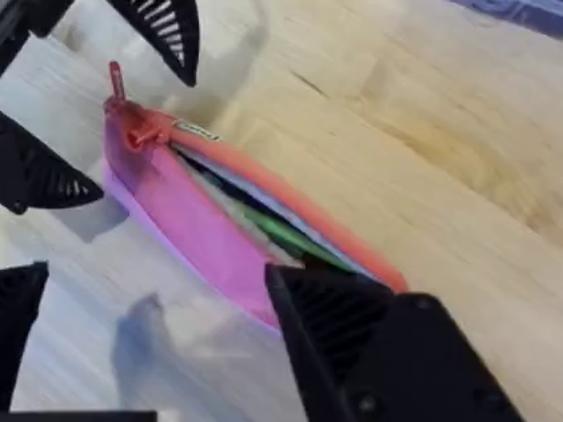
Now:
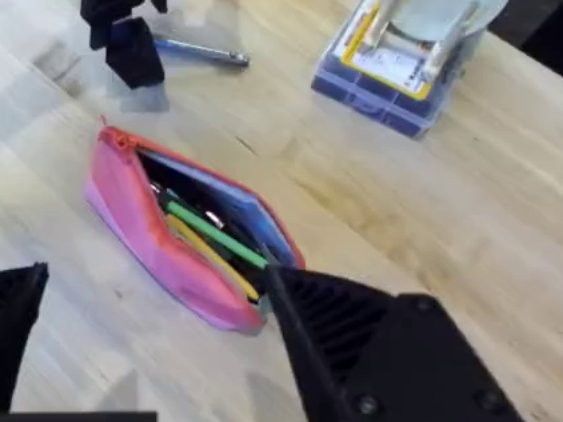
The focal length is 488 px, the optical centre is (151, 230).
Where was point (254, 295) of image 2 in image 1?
hidden
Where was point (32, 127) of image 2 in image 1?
[27, 98]
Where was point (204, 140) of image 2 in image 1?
[251, 85]
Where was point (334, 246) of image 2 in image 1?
[445, 217]
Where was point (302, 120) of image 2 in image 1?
[389, 35]
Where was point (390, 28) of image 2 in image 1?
out of view
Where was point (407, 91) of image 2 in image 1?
out of view
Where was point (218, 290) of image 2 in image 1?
hidden
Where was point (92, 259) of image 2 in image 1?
[122, 265]
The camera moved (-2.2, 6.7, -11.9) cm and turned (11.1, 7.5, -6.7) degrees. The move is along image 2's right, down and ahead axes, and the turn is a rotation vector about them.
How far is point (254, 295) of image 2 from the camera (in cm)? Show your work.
In image 1: hidden, so can't triangulate
Estimated depth: about 43.3 cm
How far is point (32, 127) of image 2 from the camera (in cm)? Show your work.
In image 1: (27, 98)
Lens distortion: small
Corrected for the turn = (27, 98) rotated by (-11.1, -7.5, 6.7) degrees = (-27, 175)
Parallax in x = -27 - 32 = -59 px
Pixels from centre = -27 - 151 = -178 px
Depth = (focal length * move right - pixels from centre * move ahead) / parallax = (488 * (-2.2) - (-178) * (-11.9)) / (-59) = (-1073.6 - 2118.2) / (-59) = -3191.8 / (-59) = 54.1 cm
